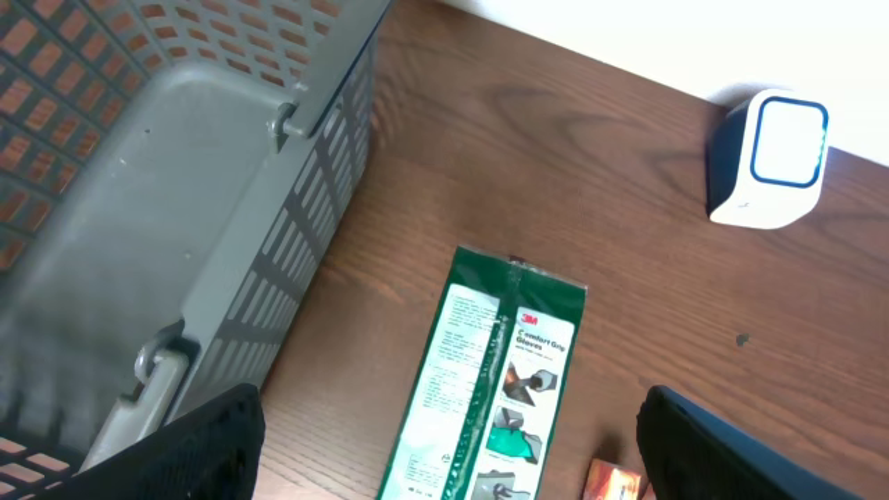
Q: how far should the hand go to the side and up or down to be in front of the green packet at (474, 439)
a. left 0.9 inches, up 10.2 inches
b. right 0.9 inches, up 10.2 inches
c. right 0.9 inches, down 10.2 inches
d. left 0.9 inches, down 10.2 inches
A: c
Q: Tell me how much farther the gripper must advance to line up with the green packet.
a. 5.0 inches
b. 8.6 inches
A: b
